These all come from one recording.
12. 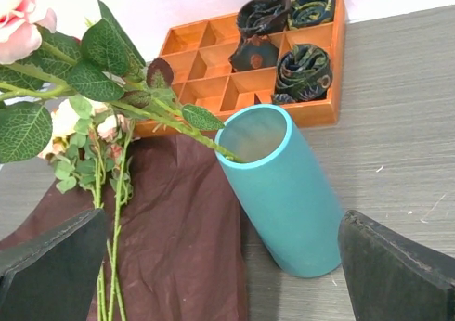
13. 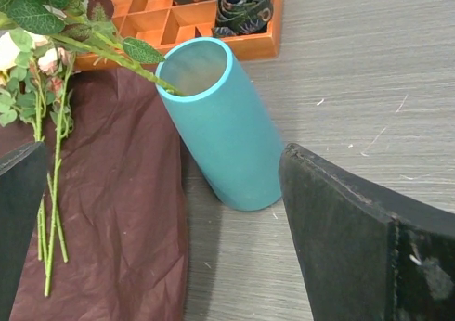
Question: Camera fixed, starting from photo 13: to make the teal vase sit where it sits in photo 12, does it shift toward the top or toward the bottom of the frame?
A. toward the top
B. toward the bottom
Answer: B.

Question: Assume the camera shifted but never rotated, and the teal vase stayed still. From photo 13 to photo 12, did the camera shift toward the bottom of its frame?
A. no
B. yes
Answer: A.

